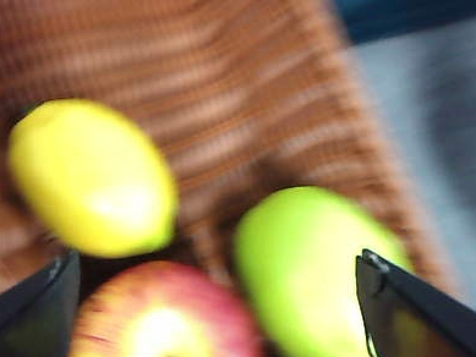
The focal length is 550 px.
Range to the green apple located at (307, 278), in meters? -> Close to 0.23 meters.
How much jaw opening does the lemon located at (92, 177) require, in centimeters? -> That'd be about 8 centimeters.
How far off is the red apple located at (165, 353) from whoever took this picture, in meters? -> 0.21 meters from the camera.
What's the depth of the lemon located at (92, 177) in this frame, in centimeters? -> 23 centimeters.
